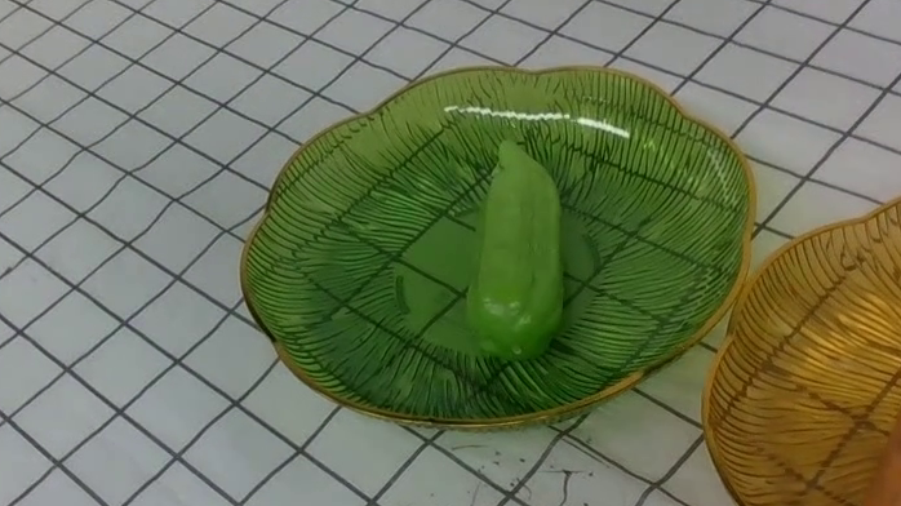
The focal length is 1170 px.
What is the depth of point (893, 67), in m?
0.64
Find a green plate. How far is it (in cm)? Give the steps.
Location: (359, 254)
Edge pixels: (244, 248), (749, 248)
Size in pixels = 749 - 244 = 505 px
Physical size ~ 24.7 cm
Depth = focal length * physical size / size in pixels = 1170 * 24.7 / 505 = 57.2 cm
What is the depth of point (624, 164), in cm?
62.3
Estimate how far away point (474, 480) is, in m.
0.53
